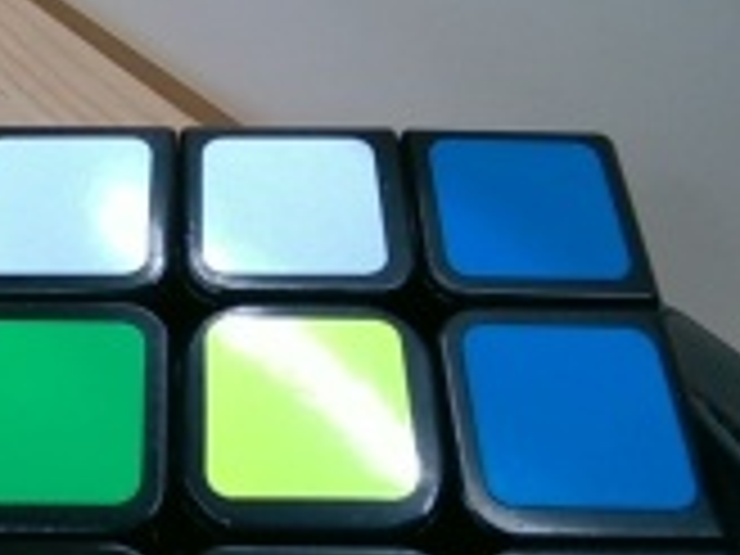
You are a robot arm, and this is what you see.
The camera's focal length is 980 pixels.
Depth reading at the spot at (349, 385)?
In camera coordinates, the spot at (349, 385) has a depth of 3.0 inches.
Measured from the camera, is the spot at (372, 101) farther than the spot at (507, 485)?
yep
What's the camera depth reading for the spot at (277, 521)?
From the lens, the spot at (277, 521) is about 2.6 inches away.
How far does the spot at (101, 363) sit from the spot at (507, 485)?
The estimated distance from the spot at (101, 363) to the spot at (507, 485) is 1.2 inches.
